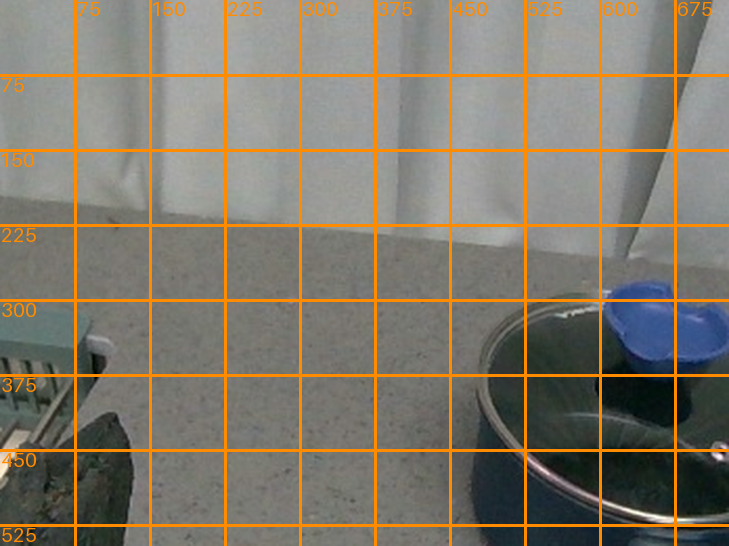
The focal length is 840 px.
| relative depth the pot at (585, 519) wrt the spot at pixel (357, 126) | -302 millimetres |
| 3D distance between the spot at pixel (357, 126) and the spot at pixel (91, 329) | 254 millimetres |
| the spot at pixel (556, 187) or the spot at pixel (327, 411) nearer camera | the spot at pixel (327, 411) |
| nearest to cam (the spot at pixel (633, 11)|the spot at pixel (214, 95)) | the spot at pixel (633, 11) |
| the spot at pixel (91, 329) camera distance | 595 millimetres |
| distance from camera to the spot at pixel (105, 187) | 732 millimetres |
